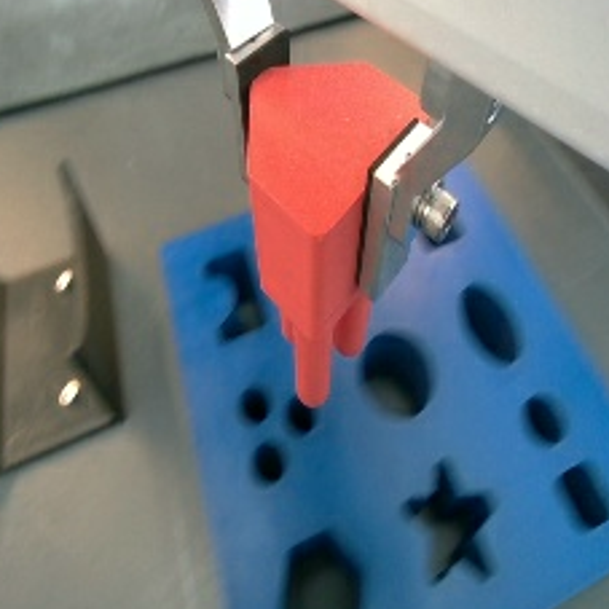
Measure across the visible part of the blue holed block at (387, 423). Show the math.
True span ≈ 23.0 cm
Endpoints: (200, 460), (602, 381)
Span in the image = √((602 − 200)² + (460 − 381)²) = 410 px
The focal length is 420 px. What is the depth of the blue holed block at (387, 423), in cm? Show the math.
Distance from the camera = focal length × true span ÷ span in the image = 420 × 23.0 ÷ 410 = 23.6 cm
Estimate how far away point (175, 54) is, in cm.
44.8
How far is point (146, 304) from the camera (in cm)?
32.7
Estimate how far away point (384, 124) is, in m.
0.124
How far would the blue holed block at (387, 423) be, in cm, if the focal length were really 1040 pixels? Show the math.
Distance from the camera = focal length × true span ÷ span in the image = 1040 × 23.0 ÷ 410 = 58.3 cm
